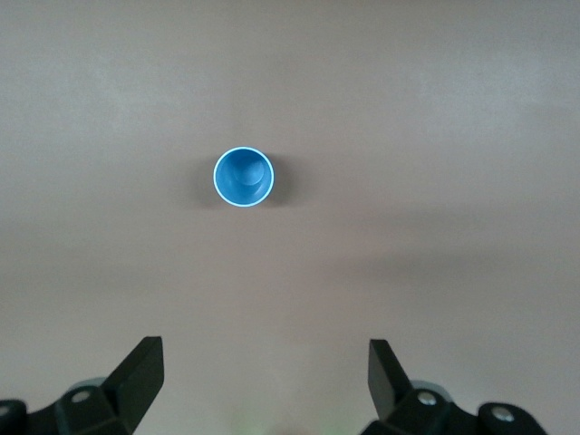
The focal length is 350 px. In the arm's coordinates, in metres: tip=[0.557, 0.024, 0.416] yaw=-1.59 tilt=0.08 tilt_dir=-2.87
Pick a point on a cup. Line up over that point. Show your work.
Cup: pixel (242, 171)
Where the gripper would land: (276, 206)
Gap right in the image ≈ -0.053 m
Gap up in the image ≈ 0.057 m
Image right, in the arm's axes = (cos(yaw), sin(yaw)) = (cos(-1.59), sin(-1.59)) = (-0.019, -1.000)
Image up, in the arm's axes = (-sin(yaw), cos(yaw)) = (1.000, -0.019)
Move = gap right · image right + gap up · image up = -0.053 · (-0.019, -1.000) + 0.057 · (1.000, -0.019) = (0.058, 0.052) m
Goal = tip + move = (0.557, 0.024) + (0.058, 0.052) = (0.615, 0.076) m
Length of the move = √(0.058² + 0.052²) = 0.078 m
Lined up before moving (within 0.02 m)? 0.078 ≥ 0.02, so no
